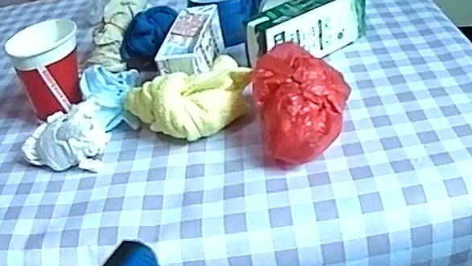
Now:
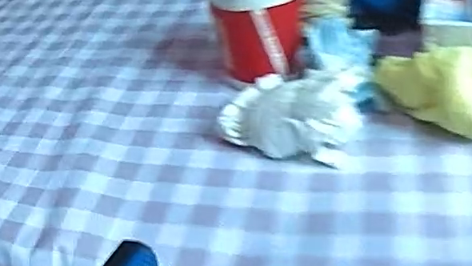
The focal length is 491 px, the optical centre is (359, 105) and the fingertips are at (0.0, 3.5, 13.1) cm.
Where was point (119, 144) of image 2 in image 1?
out of view
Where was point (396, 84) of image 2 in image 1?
[134, 108]
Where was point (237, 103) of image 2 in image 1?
[34, 136]
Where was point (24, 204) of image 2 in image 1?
out of view
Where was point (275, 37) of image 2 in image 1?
[56, 85]
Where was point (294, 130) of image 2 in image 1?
[63, 149]
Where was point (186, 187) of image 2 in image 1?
[4, 197]
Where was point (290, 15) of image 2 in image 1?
[70, 67]
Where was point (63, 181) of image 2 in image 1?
out of view
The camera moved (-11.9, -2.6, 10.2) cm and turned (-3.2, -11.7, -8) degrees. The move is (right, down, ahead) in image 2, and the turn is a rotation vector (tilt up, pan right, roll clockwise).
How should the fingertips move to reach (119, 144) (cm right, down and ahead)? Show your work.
Match in image 1: out of view, so can't triangulate
Estimated depth ≈ 27.8 cm
Right of the camera ≈ -14.9 cm
Down from the camera ≈ 2.4 cm
From the fingertips = (right, down, depth) − fingertips = (-14.9, 2.4, 27.8) − (0.0, 3.5, 13.1) = (-14.9, -1.1, 14.7) cm
Between the fingers? no
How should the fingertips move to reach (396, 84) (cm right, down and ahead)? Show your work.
Match in image 1: (134, 108)
Lens distortion: too large to triangulate
Estimated depth ≈ 28.5 cm
Right of the camera = (x − centre x) × depth / focal length = (396 − 359) × 28.5 / 491 = 2.1 cm
Down from the camera = (y − centre y) × depth / focal length = (84 − 105) × 28.5 / 491 = -1.2 cm
From the fingertips = (right, down, depth) − fingertips = (2.1, -1.2, 28.5) − (0.0, 3.5, 13.1) = (2.1, -4.7, 15.4) cm
Between the fingers? no
